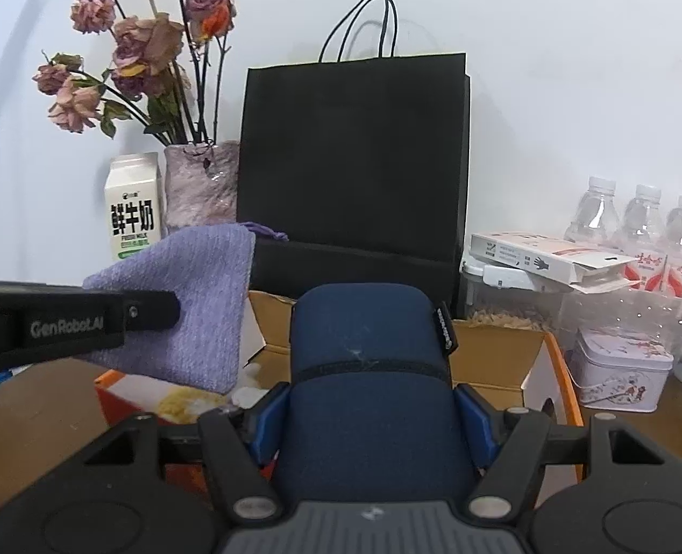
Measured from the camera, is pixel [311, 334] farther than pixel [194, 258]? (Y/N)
N
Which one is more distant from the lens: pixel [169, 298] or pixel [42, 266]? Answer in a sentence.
It's pixel [42, 266].
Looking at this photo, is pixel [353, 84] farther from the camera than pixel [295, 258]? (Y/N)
N
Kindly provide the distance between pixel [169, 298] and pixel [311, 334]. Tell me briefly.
Looks like 9.0 cm.
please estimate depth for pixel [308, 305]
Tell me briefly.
Somewhere near 16.9 cm.
